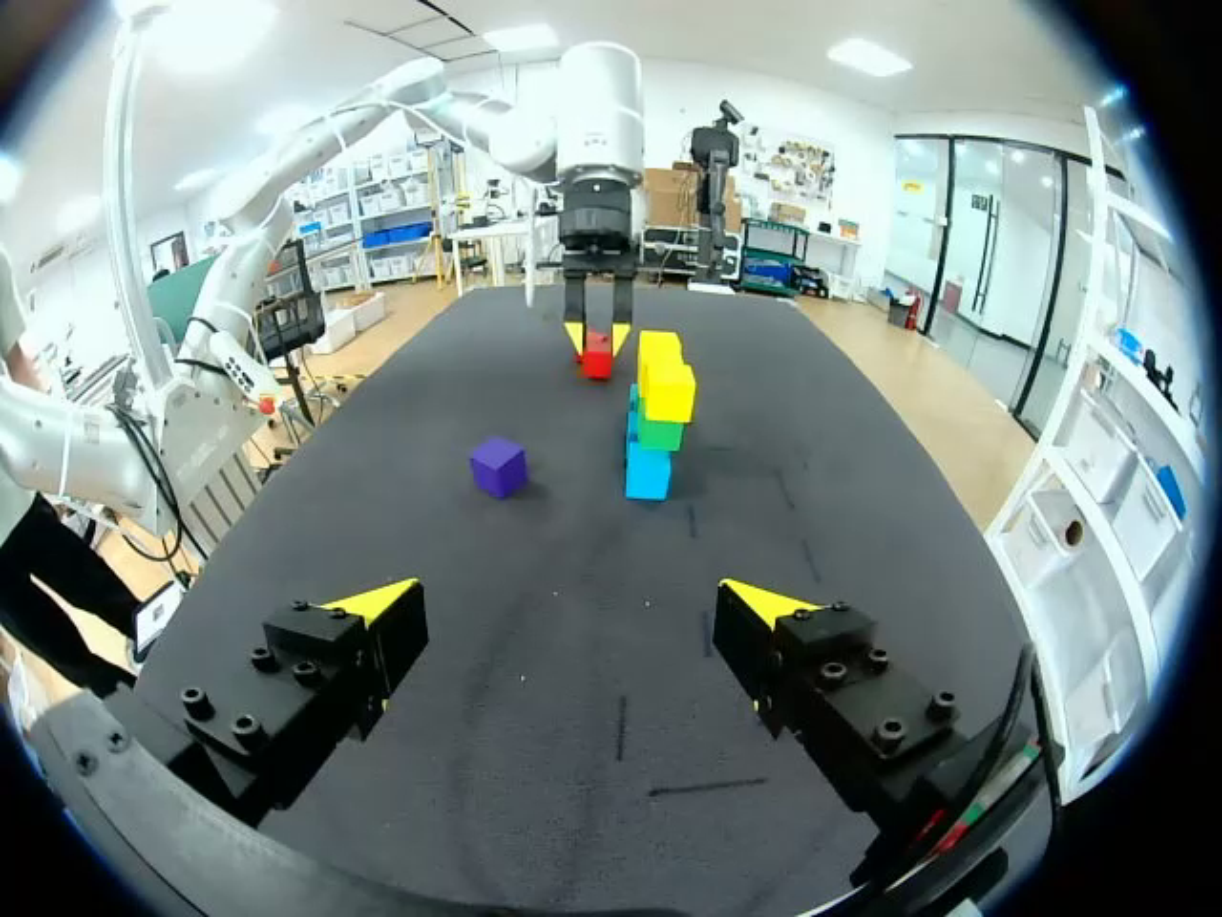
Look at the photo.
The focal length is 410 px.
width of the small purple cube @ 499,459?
40 millimeters
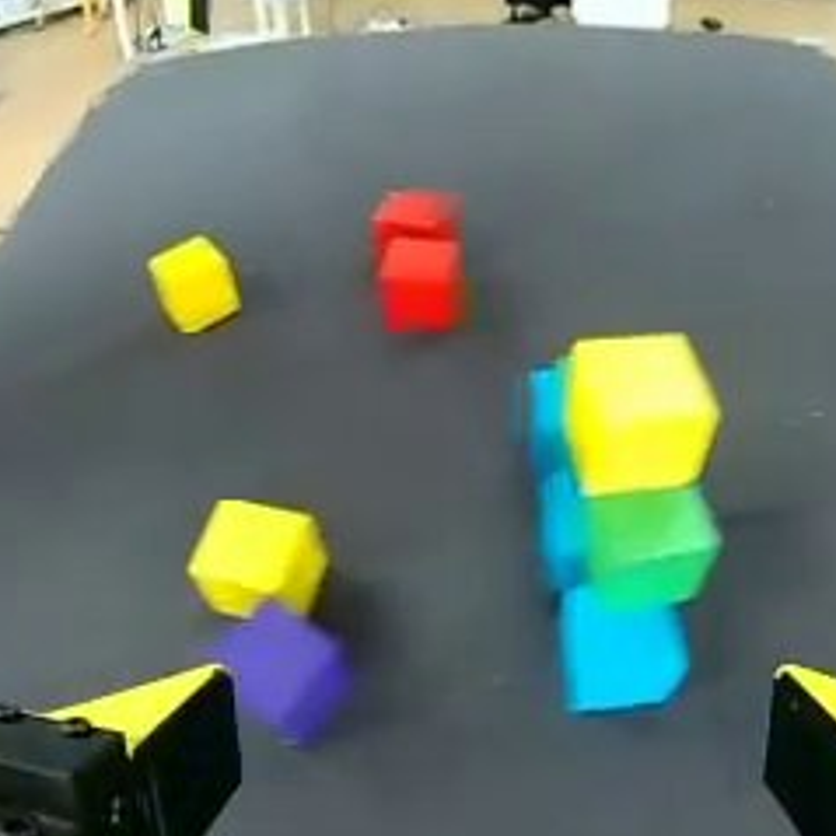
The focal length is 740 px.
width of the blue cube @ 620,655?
36 millimeters
